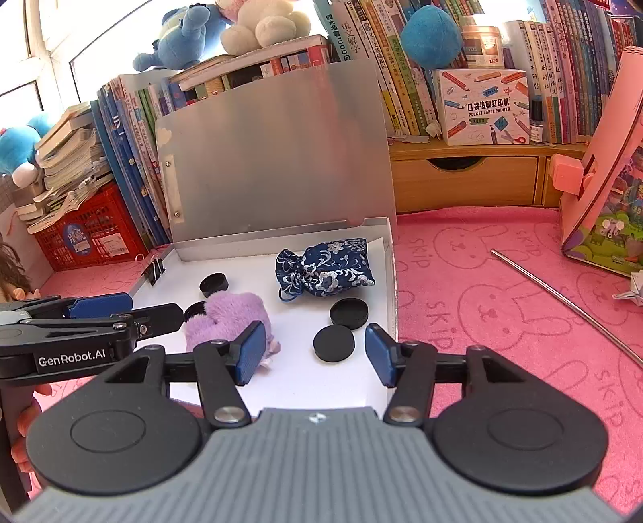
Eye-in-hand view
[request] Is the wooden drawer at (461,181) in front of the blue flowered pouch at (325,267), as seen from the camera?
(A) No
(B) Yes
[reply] A
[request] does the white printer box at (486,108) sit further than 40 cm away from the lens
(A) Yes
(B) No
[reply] B
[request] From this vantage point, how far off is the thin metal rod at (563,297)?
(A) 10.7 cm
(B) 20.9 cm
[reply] B
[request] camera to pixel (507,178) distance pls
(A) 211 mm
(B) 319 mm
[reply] B
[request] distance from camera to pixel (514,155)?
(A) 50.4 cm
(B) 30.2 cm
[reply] B
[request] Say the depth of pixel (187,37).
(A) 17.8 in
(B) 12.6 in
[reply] B
